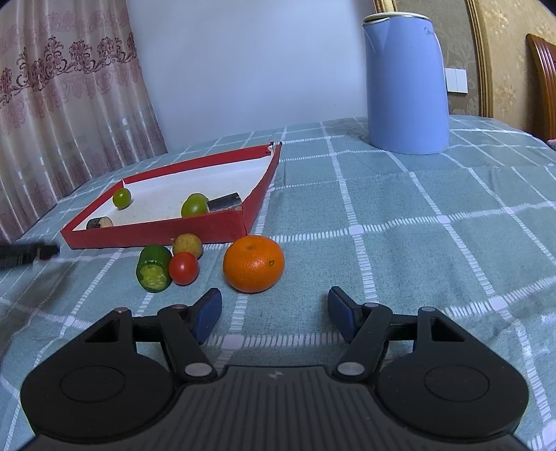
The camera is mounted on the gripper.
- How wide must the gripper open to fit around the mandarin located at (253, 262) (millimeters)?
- about 43 mm
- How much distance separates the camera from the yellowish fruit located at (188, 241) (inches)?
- about 8.5 in
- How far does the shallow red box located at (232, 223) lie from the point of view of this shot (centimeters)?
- about 22.5 cm
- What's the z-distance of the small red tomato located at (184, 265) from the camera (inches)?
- about 7.7 in
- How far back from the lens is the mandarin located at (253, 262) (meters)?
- about 0.170 m
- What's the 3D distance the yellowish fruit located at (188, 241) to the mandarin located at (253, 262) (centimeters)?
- about 7.7 cm
